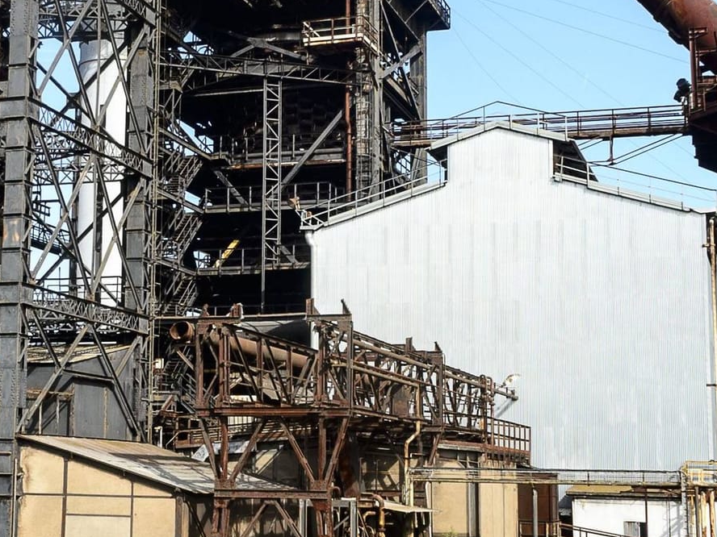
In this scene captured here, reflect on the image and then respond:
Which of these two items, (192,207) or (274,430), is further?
(192,207)

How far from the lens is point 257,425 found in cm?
2661

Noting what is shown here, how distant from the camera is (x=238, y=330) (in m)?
26.5

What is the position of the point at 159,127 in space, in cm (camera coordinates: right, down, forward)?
(-642, -454, 4352)

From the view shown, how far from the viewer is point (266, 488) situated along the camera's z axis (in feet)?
85.8

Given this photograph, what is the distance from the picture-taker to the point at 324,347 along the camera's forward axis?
25.9 m

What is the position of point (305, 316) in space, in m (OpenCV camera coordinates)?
(-0.99, 0.89, 25.25)

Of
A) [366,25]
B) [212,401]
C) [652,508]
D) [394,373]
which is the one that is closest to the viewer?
[212,401]

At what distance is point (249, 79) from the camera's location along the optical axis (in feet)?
166

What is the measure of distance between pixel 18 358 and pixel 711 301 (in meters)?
21.3

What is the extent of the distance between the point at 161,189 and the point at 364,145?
7.42m

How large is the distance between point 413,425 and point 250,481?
14.8ft

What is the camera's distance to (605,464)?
40.4 meters

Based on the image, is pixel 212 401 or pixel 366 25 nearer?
pixel 212 401

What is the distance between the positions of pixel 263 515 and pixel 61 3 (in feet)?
48.2

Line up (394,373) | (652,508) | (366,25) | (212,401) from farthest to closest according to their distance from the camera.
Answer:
(366,25), (652,508), (394,373), (212,401)

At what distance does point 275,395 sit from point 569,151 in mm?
16324

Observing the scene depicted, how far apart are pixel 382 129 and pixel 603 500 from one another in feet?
58.4

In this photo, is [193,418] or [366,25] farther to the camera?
[366,25]

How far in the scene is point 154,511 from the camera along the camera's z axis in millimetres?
26175

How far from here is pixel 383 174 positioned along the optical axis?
50913mm

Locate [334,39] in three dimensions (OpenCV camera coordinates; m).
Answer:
(-0.85, -8.06, 47.91)

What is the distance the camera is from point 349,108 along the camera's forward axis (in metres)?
48.9
